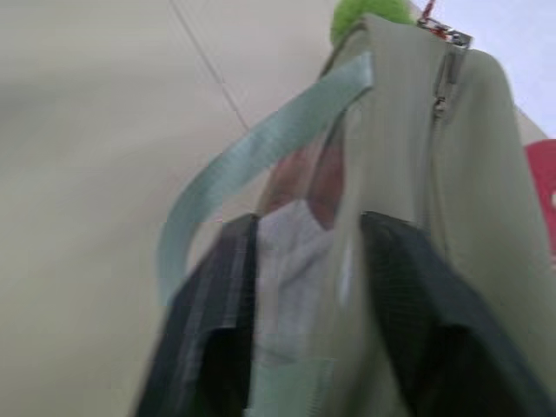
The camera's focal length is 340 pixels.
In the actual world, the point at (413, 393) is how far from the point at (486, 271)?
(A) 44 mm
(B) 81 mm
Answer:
(A)
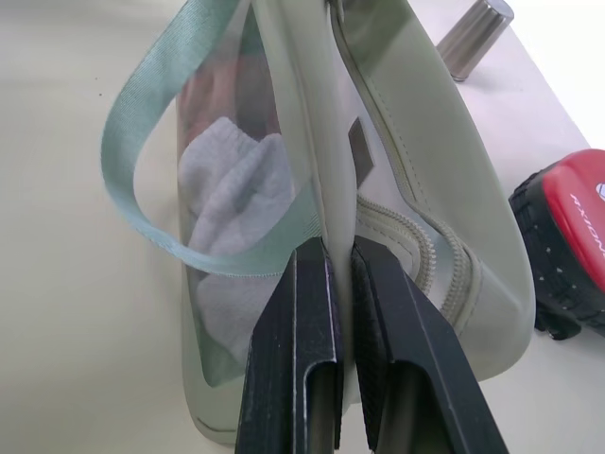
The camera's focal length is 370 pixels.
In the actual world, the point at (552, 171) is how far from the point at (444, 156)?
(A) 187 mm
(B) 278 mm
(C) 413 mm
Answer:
(B)
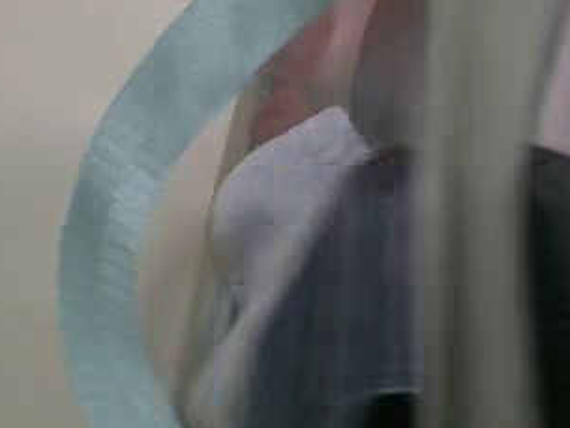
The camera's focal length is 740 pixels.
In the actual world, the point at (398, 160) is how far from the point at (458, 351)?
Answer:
20 mm
